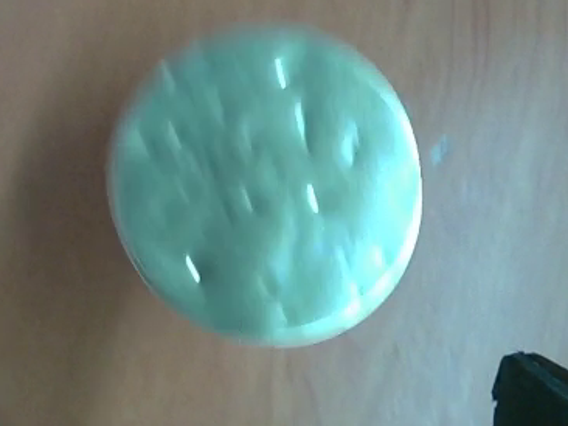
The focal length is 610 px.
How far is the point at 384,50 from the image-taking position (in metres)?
0.244

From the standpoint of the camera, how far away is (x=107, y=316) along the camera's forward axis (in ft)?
0.705

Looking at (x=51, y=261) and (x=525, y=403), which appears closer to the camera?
(x=525, y=403)

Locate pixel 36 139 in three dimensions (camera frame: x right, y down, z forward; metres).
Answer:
(-0.093, -0.027, 0.217)

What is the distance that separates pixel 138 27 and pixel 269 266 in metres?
0.122

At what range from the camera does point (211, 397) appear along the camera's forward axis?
0.717ft

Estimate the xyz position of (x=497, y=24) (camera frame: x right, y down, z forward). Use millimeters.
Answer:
(86, -77, 253)

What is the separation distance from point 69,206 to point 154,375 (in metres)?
0.068

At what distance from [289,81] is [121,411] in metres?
0.130

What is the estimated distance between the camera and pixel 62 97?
220mm

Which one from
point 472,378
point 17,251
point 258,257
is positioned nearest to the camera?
point 258,257

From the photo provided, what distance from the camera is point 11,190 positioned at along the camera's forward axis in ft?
0.700

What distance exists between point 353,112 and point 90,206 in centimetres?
10.7

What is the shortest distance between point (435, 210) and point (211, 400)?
0.358 feet

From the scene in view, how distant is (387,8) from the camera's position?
0.246m

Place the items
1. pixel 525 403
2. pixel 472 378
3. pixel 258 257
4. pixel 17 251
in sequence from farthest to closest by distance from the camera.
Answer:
pixel 472 378 > pixel 17 251 > pixel 258 257 > pixel 525 403

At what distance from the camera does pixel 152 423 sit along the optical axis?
214mm

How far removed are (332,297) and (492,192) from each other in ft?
0.365

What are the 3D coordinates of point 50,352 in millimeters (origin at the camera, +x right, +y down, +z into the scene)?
(-83, 49, 210)

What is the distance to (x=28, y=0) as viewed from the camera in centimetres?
22.2

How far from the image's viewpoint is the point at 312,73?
0.163 m

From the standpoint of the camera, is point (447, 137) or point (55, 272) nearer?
point (55, 272)

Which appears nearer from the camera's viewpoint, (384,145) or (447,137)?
(384,145)
